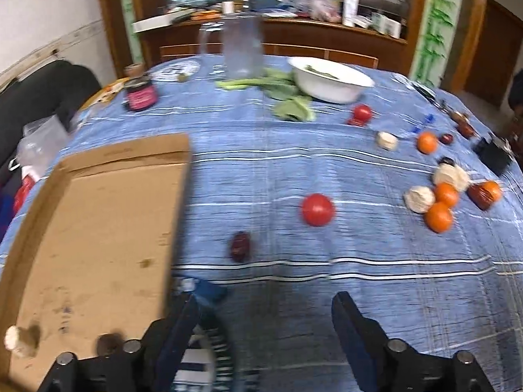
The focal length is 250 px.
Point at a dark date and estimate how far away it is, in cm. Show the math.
Pixel: (241, 245)
Edges: (240, 231), (240, 263)
Apparent size = 263 - 231 = 32 px
Physical size ≈ 2.7 cm
Depth = focal length · physical size / apparent size = 250 · 2.7 / 32 = 21.1 cm
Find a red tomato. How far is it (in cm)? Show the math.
Pixel: (318, 209)
Edges: (300, 210), (335, 210)
Apparent size = 335 - 300 = 35 px
Physical size ≈ 3.3 cm
Depth = focal length · physical size / apparent size = 250 · 3.3 / 35 = 23.6 cm
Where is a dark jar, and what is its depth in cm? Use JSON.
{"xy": [140, 96], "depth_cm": 36.1}
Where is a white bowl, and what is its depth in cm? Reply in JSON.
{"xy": [327, 78], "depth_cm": 31.8}
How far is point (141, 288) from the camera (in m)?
0.188
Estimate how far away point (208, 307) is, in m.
0.182
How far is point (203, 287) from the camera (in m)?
0.193
